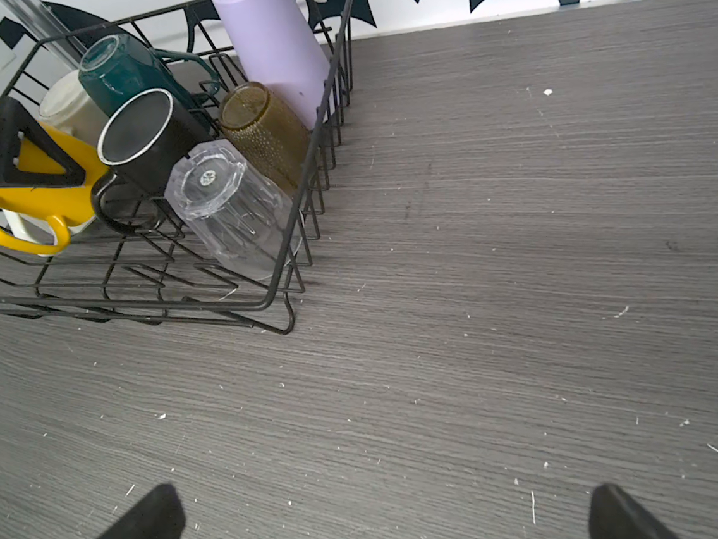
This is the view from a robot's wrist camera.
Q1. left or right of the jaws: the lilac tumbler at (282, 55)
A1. Left.

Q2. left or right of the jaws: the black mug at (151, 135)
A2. Left.

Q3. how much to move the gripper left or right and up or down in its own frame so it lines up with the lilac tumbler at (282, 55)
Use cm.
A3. Left by 10.6 cm and up by 7.1 cm.

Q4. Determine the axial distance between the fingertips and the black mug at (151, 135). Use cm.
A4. Roughly 29.3 cm.

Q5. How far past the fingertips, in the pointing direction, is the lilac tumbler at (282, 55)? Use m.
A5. Roughly 0.352 m.

